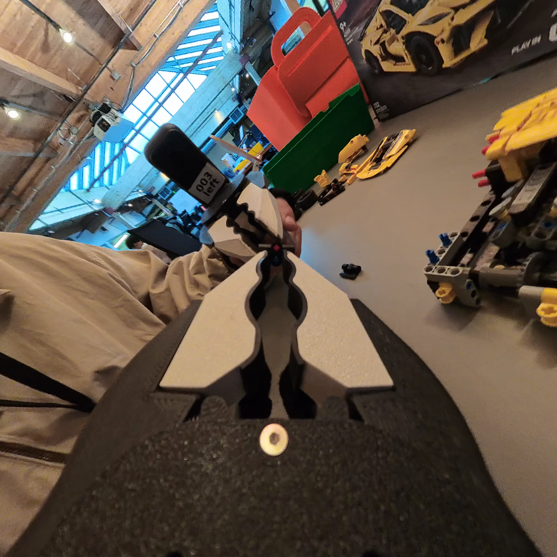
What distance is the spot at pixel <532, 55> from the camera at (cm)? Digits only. 29.1
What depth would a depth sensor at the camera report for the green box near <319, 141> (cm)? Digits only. 56.1
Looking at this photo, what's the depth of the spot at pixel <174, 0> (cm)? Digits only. 357.6
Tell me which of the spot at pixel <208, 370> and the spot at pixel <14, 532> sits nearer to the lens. spot at pixel <208, 370>
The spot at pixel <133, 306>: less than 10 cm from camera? No
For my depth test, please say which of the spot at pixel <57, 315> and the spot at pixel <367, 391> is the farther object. spot at pixel <57, 315>
